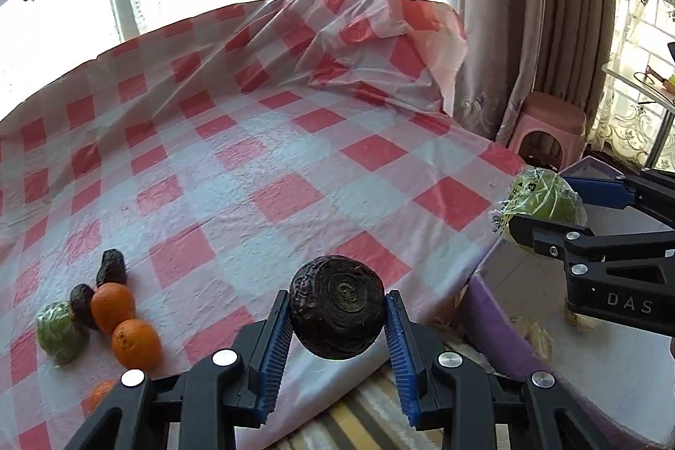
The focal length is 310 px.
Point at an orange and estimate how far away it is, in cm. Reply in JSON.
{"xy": [112, 302], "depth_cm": 17.7}
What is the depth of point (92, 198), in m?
0.333
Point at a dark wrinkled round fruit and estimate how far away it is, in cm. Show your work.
Position in the image: (337, 295)
Edge pixels: (338, 255), (338, 359)
Size in pixels = 359 - 255 = 104 px
Actual size ≈ 3.9 cm
Depth = focal length × actual size / size in pixels = 310 × 3.9 / 104 = 11.6 cm
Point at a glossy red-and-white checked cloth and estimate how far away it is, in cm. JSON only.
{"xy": [236, 144], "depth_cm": 37.8}
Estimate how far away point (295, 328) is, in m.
0.106
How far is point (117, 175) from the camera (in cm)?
36.6
